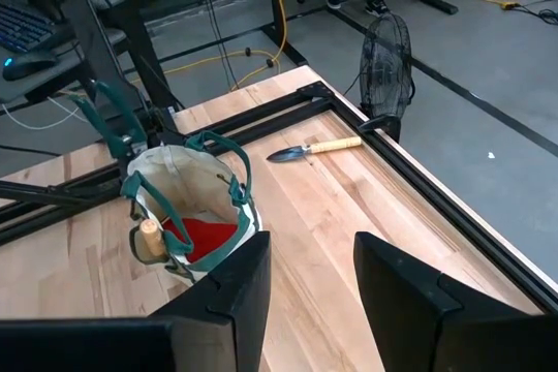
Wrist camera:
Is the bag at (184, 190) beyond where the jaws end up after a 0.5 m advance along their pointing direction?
no
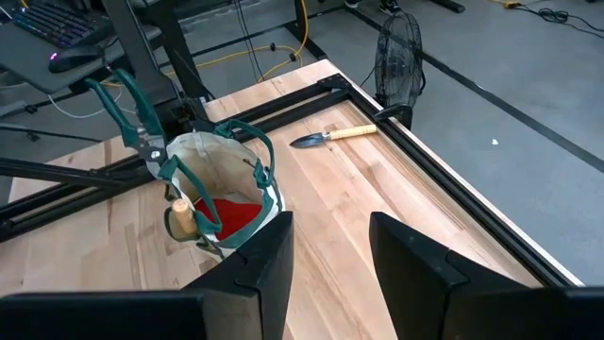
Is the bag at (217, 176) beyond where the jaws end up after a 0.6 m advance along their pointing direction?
no
